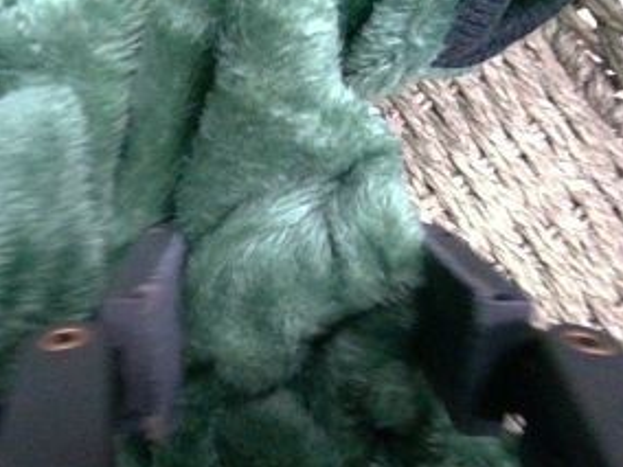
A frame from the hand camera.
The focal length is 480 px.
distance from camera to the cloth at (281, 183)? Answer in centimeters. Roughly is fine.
9 centimeters.
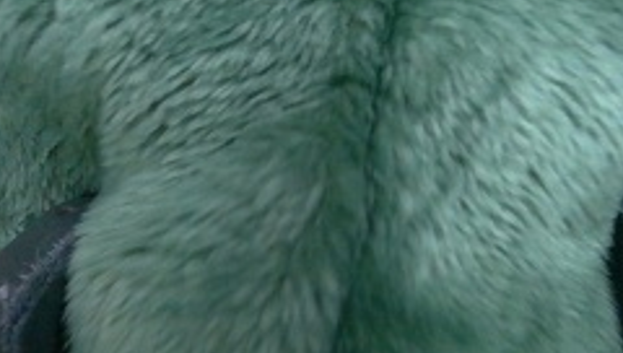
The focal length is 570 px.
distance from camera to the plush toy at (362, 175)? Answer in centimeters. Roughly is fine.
8 centimeters.
